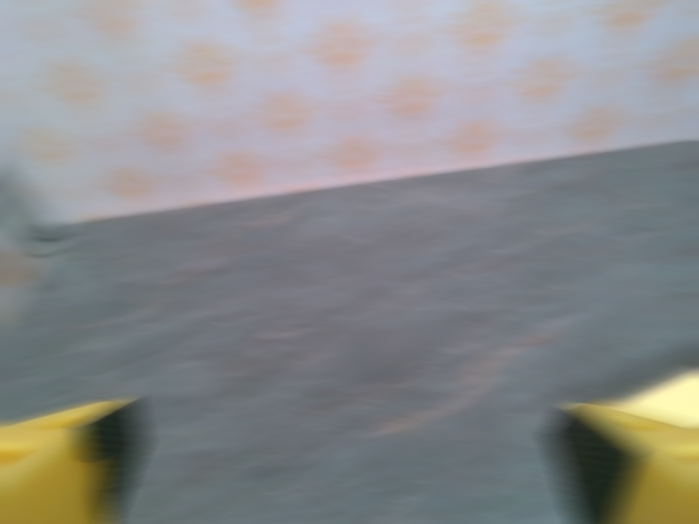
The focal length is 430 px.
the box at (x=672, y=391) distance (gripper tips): 27.9 centimetres
